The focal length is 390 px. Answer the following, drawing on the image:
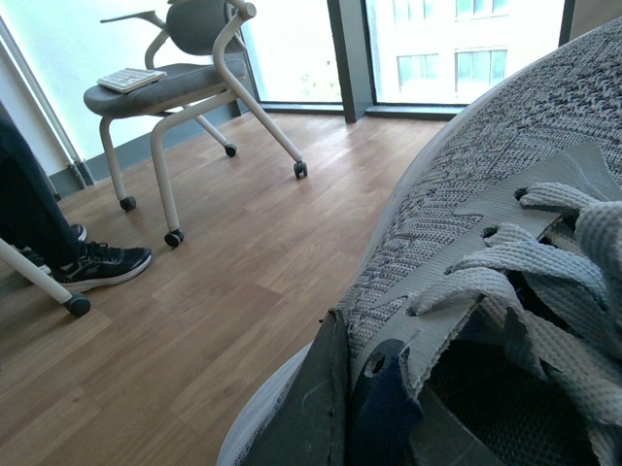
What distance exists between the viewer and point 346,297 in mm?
104

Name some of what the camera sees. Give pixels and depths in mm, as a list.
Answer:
- wheeled grey chair [186,87]: 1065 mm

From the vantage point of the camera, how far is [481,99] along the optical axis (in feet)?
0.48

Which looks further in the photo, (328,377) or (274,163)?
(274,163)

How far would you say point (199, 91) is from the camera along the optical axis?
3.574ft

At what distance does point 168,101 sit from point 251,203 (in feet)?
1.48

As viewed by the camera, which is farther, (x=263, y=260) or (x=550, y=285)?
(x=263, y=260)

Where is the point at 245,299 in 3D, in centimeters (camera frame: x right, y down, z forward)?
(-16.0, 14.9, 94.9)

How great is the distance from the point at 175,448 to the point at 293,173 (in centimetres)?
108.9

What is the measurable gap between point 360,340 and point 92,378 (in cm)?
94.4

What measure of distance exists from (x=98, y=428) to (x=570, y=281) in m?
0.87

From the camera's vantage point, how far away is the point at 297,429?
0.200 feet

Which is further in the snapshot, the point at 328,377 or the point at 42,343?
the point at 42,343

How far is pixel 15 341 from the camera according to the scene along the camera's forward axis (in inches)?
39.61

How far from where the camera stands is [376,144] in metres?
1.61

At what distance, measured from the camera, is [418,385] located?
0.06 m

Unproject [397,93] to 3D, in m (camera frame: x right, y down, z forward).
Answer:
(0.389, -0.653, 1.741)

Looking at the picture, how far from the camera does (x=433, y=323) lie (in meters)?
0.07
